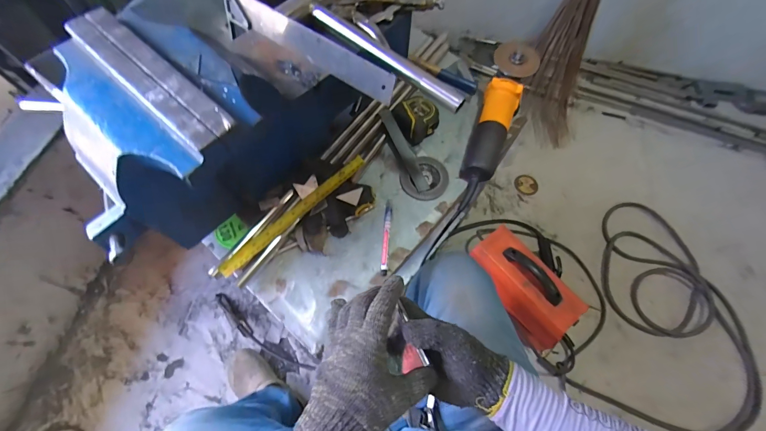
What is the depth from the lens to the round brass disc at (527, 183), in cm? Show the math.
Edges: (513, 184), (538, 184)
Actual size across the line of sight: about 9.5 cm
Apparent size = 538 - 513 = 25 px
Focal length: about 330 px
Depth = focal length * actual size / apparent size = 330 * 9.5 / 25 = 125.4 cm
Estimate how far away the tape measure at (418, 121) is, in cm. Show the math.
Edges: (406, 99), (428, 136)
Actual size across the line of sight: about 8.5 cm
Apparent size = sqrt((428 - 406)^2 + (136 - 99)^2) = 43 px
Depth = focal length * actual size / apparent size = 330 * 8.5 / 43 = 65.2 cm
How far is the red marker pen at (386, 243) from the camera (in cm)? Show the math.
Edges: (389, 201), (383, 276)
Actual size across the line of sight: about 12.9 cm
Apparent size = sqrt((389 - 383)^2 + (276 - 201)^2) = 75 px
Depth = focal length * actual size / apparent size = 330 * 12.9 / 75 = 56.8 cm
